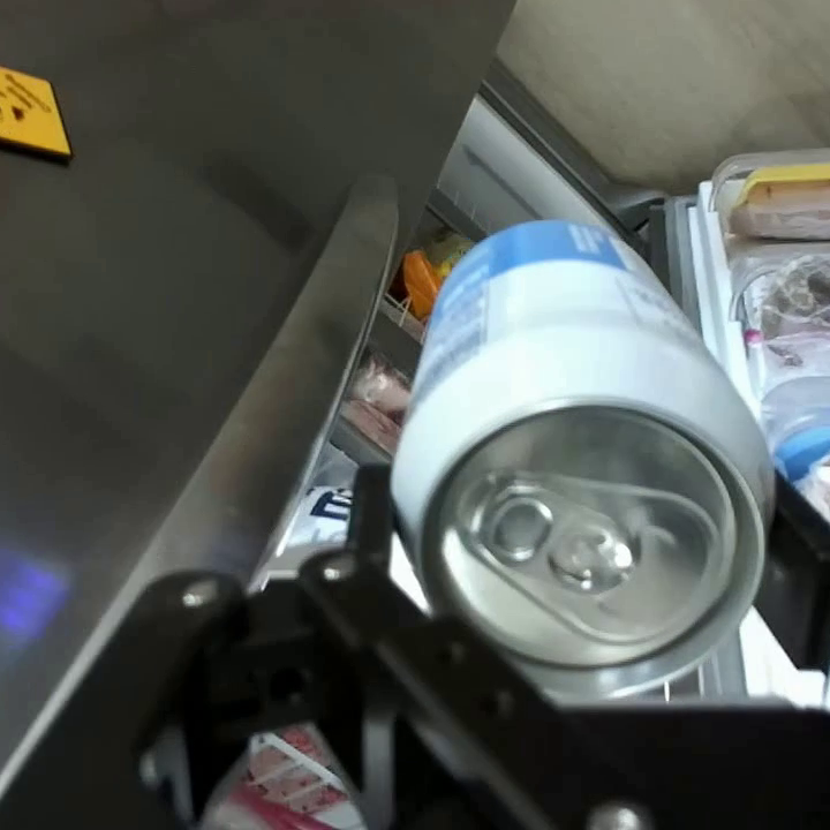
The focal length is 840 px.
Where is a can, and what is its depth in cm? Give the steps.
Pixel: (583, 476)
Opposite edges: (417, 574), (716, 364)
Apparent span = sqrt((716 - 417)^2 + (574 - 364)^2) = 365 px
Real span ≈ 6.3 cm
Depth = focal length * real span / apparent span = 840 * 6.3 / 365 = 14.5 cm
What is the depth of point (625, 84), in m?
1.338
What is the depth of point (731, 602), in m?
0.144
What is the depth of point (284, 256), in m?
0.477
